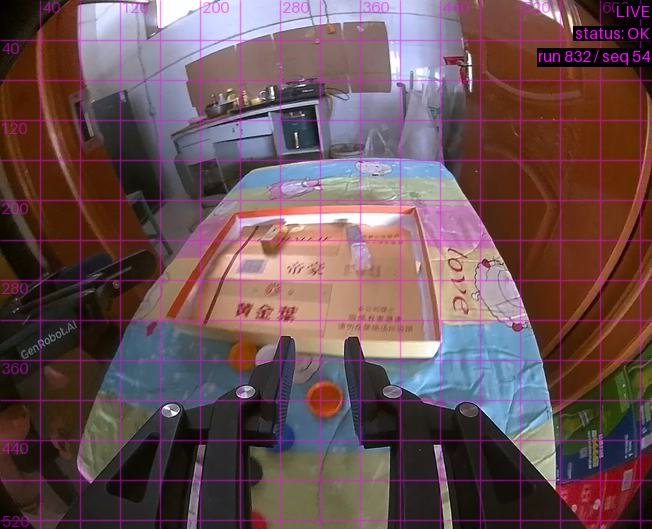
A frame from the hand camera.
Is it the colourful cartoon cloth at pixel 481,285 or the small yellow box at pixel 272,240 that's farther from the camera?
the small yellow box

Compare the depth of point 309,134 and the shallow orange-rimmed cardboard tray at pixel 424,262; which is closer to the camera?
the shallow orange-rimmed cardboard tray at pixel 424,262

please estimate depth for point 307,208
38.4 centimeters

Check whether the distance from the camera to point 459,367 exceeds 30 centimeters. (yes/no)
no

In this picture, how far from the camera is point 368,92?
157.4 centimeters

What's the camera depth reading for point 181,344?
26.6 centimeters

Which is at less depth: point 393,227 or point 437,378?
point 437,378

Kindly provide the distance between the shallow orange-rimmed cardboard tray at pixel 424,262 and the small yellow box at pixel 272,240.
20.7 centimeters

